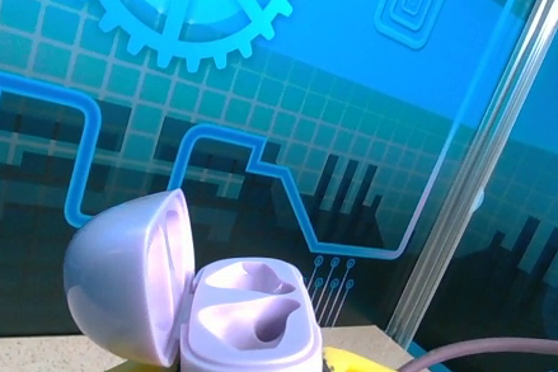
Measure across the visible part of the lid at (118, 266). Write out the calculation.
Physical span ≈ 2.1 cm
Opposite edges: (67, 255), (191, 282)
Span in pixels = sqrt((191 - 67)^2 + (282 - 255)^2) = 127 px
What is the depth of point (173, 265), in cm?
8.1
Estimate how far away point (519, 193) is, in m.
0.826
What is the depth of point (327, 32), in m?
0.645
